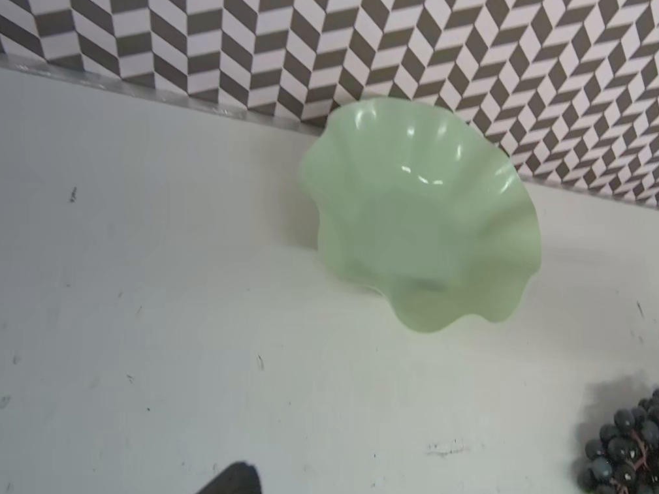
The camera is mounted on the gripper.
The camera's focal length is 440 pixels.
Nearer to camera: the spot at pixel 452,250, or the spot at pixel 6,316?
The nearer one is the spot at pixel 6,316.
Nearer to camera: the spot at pixel 498,4, or the spot at pixel 552,265?
The nearer one is the spot at pixel 498,4.
Nearer to camera: the spot at pixel 362,40, or the spot at pixel 565,134?
The nearer one is the spot at pixel 362,40.
Estimate the camera's range to the spot at pixel 311,172. I need it in centimeters.
I'd estimate 42.5 cm.
